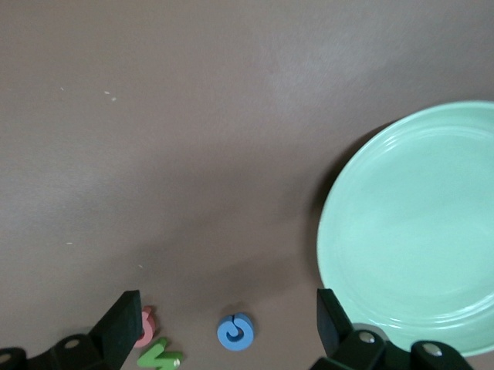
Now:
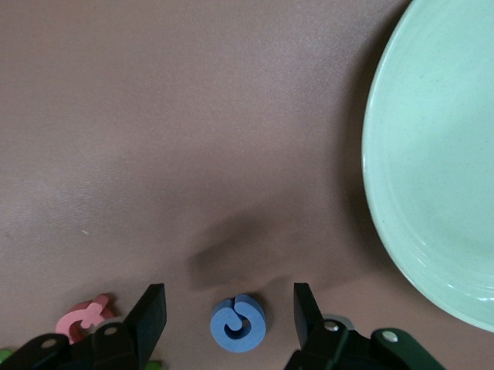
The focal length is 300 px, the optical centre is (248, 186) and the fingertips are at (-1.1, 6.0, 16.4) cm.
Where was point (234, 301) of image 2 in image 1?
[234, 317]
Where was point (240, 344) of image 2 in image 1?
[236, 345]
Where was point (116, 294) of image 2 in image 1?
[156, 307]
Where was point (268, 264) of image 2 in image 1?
[256, 293]
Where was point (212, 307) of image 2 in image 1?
[219, 320]
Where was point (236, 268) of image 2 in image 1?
[236, 295]
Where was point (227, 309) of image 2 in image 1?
[228, 322]
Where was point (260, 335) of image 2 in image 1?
[249, 340]
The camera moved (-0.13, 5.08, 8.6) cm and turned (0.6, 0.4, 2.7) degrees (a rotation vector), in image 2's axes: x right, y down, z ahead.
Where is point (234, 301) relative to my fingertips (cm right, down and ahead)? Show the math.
Same point in image 1: (234, 317)
Lens distortion: small, but there's too little parallax to triangulate reliably
Depth by eye ≈ 17.3 cm
Right of the camera = (x − centre x) × depth ÷ focal length = (234 − 248) × 17.3 ÷ 300 = -0.8 cm
Down from the camera = (y − centre y) × depth ÷ focal length = (301 − 186) × 17.3 ÷ 300 = 6.6 cm
From the fingertips = (right, down, depth) − fingertips = (-0.8, 6.6, 17.3) − (-1.1, 6.0, 16.4) = (0.3, 0.6, 0.9) cm
Between the fingers? maybe
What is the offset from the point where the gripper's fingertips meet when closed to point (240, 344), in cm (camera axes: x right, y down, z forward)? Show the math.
Same point in image 1: (236, 345)
Lens distortion: small
Without the rotation = (236, 345) rotated by (-0.6, -0.4, -2.7) degrees = (241, 350)
Disparity in y = 350 − 344 = 6 px, too small to triangulate
Depth by eye ≈ 17.1 cm
Right of the camera ≈ -0.5 cm
Down from the camera ≈ 9.2 cm
From the fingertips = (right, down, depth) − fingertips = (-0.5, 9.2, 17.1) − (-1.1, 6.0, 16.4) = (0.6, 3.2, 0.7) cm
Between the fingers? no
